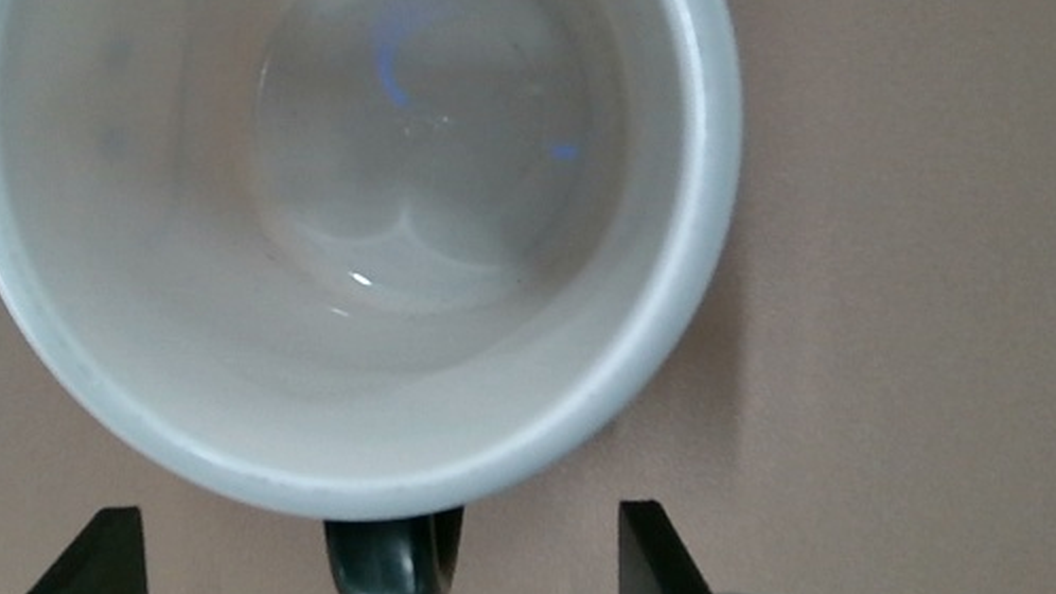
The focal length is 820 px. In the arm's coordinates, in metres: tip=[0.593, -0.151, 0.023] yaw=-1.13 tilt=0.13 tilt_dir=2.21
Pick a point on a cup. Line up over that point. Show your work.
Cup: pixel (350, 75)
Spot straight below the gripper: (405, 458)
Error right in the picture ≈ -0.011 m
Error up in the picture ≈ 0.088 m
Picture right, in the arm's axes = (cos(yaw), sin(yaw)) = (cos(-1.13), sin(-1.13)) = (0.427, -0.904)
Picture up, in the arm's axes = (-sin(yaw), cos(yaw)) = (0.904, 0.427)
Move = error right · picture right + error up · picture up = -0.011 · (0.427, -0.904) + 0.088 · (0.904, 0.427) = (0.075, 0.048) m
Goal = tip + move = (0.593, -0.151) + (0.075, 0.048) = (0.668, -0.103) m
Distance to move = √(0.075² + 0.048²) = 0.089 m
Lined up before the move (within 0.02 m)? 0.089 ≥ 0.02, so no
